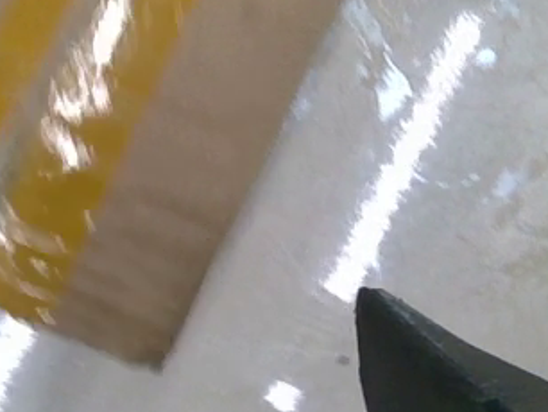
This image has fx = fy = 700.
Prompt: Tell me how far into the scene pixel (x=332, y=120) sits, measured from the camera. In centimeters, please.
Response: 32.6

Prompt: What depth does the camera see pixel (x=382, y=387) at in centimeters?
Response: 13.0

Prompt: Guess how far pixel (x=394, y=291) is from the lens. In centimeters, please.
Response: 33.0

